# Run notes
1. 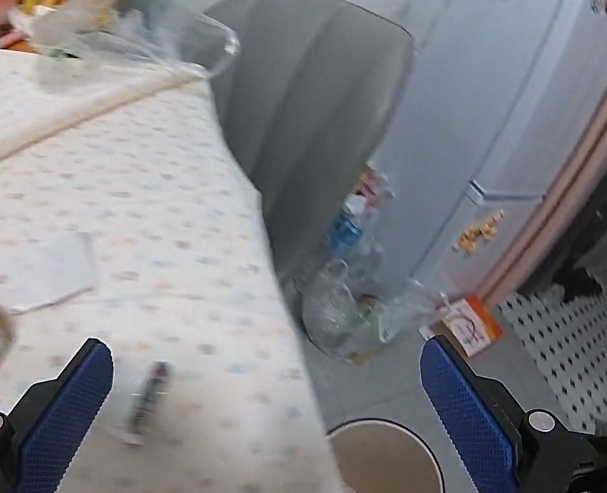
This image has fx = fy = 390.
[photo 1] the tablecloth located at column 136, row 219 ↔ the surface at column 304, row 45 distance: 57.3cm
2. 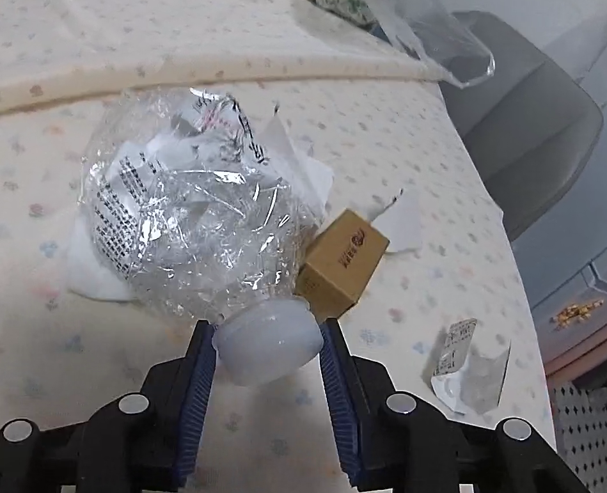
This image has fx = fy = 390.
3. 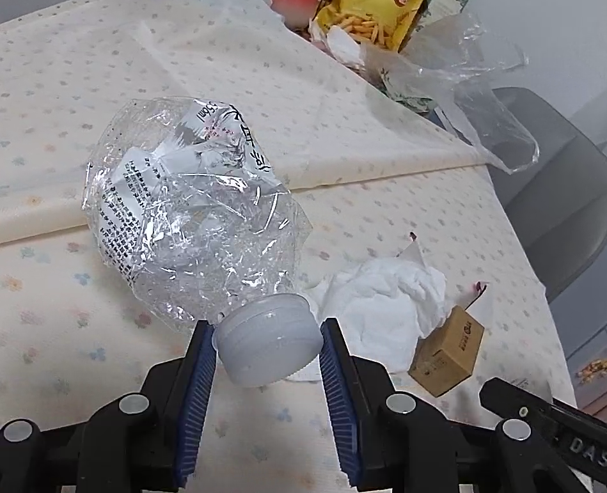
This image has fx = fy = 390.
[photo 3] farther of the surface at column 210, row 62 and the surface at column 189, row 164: The surface at column 210, row 62
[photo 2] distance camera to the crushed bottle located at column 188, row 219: 11.9cm
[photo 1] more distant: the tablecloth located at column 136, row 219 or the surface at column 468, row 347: The surface at column 468, row 347
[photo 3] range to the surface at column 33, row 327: 14.1cm
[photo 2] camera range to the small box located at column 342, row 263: 15.6cm
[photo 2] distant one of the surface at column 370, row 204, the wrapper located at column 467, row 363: The surface at column 370, row 204
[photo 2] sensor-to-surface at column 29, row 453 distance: 5.2cm
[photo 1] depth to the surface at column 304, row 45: 69.6cm
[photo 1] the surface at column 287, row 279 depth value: 71.6cm
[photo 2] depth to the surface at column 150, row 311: 14.0cm
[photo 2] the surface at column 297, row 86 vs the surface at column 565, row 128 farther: The surface at column 565, row 128
